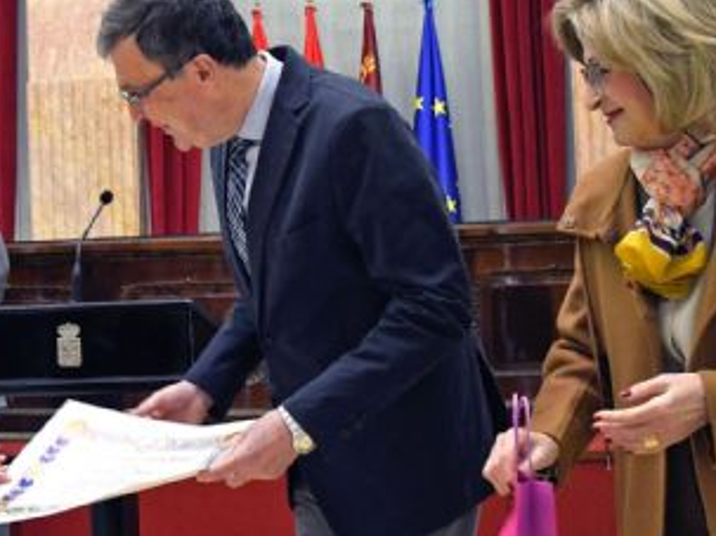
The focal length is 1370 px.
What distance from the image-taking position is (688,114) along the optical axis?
62.1 inches

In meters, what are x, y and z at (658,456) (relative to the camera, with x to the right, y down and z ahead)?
(0.35, 0.22, 1.62)

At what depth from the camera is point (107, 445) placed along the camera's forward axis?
1.90 metres

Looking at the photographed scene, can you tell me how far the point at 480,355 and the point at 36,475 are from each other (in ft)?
2.28

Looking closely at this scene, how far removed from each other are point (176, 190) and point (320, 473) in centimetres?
604

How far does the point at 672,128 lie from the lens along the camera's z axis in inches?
63.3

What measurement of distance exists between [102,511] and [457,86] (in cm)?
561

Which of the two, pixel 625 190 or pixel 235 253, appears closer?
pixel 625 190

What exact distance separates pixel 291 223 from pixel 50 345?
108 centimetres

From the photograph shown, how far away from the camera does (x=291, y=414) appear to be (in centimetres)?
181

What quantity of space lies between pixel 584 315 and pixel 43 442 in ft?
2.62

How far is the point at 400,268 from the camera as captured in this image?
1.83 meters

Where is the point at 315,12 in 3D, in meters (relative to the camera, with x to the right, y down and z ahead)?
(-0.25, -1.46, 7.86)

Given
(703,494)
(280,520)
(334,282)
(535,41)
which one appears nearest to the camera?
(703,494)

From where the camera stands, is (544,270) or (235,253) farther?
(544,270)

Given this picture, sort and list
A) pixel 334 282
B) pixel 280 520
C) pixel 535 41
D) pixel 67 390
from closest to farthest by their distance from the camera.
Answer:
pixel 334 282 → pixel 67 390 → pixel 280 520 → pixel 535 41

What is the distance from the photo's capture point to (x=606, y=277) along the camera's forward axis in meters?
1.72

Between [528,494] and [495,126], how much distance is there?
6.30 m

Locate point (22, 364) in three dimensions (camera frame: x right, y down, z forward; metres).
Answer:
(-0.70, 0.20, 2.82)

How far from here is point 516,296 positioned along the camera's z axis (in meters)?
5.62

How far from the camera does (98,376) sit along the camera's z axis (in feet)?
8.97

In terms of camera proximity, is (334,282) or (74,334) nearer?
(334,282)

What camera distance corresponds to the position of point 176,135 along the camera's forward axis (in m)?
2.02
